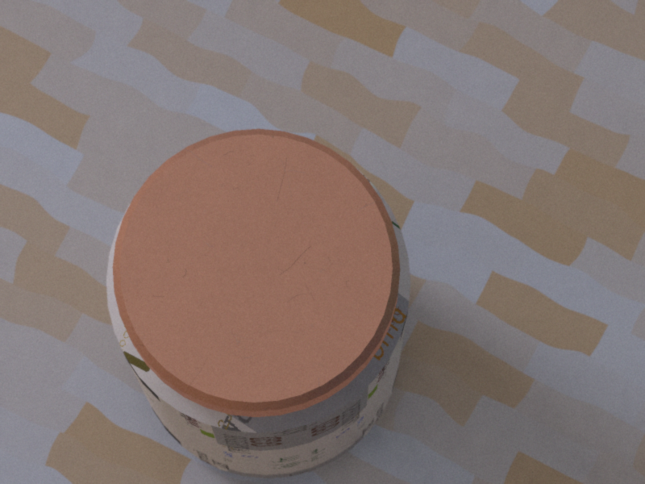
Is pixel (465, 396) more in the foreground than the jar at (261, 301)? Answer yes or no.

no

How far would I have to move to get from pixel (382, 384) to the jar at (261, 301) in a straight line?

0.066 m

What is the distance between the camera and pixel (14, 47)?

0.803 m

